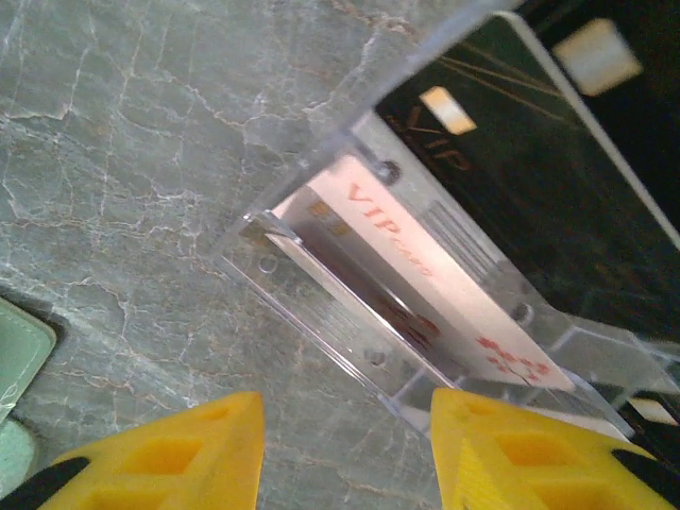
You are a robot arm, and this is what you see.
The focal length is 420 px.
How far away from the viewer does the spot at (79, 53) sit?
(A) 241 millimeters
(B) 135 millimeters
(B) 135 millimeters
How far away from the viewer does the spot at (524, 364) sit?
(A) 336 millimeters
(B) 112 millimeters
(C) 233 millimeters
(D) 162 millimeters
(B) 112 millimeters
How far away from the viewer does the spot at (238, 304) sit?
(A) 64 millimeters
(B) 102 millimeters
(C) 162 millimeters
(C) 162 millimeters
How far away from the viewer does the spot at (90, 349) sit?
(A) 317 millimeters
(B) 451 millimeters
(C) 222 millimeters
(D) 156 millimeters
(D) 156 millimeters
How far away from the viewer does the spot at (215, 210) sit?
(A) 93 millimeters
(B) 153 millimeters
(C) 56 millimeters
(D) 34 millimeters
(B) 153 millimeters
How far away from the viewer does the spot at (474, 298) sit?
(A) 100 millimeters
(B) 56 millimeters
(A) 100 millimeters
